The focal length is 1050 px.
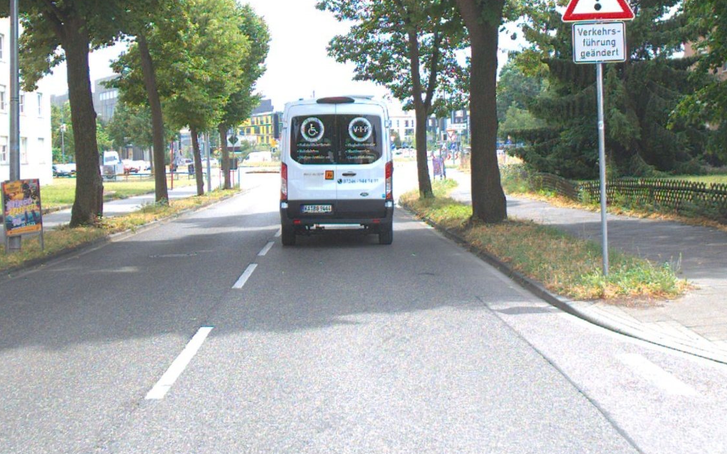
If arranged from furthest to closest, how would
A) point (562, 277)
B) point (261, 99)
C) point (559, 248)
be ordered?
point (261, 99), point (559, 248), point (562, 277)

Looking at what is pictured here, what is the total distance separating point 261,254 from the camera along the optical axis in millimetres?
17657

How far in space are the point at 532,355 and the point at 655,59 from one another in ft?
119

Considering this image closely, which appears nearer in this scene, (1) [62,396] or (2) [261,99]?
(1) [62,396]

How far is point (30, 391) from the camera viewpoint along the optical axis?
717 centimetres

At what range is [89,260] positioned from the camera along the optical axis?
58.8 ft

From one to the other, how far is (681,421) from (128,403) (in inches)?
133

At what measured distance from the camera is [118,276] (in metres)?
15.1

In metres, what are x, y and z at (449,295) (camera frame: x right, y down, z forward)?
(0.98, 0.74, 11.99)

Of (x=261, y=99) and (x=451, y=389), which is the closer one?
(x=451, y=389)

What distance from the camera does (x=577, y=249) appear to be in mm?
15445

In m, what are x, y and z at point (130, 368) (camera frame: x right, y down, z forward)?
(-1.75, 1.00, 7.93)

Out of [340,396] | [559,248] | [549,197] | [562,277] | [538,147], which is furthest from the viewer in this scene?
[538,147]

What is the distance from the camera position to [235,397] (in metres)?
6.86

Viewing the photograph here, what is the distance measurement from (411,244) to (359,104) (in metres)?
3.03

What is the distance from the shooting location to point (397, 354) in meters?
8.42

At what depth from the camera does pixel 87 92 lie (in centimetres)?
2317

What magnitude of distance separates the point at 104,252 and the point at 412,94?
57.4 feet

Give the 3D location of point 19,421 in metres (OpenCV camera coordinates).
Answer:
(-2.04, 1.10, 6.31)

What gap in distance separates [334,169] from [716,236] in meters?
6.24

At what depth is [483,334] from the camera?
30.5 feet

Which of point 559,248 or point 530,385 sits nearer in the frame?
point 530,385

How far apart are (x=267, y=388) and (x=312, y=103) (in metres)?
11.0
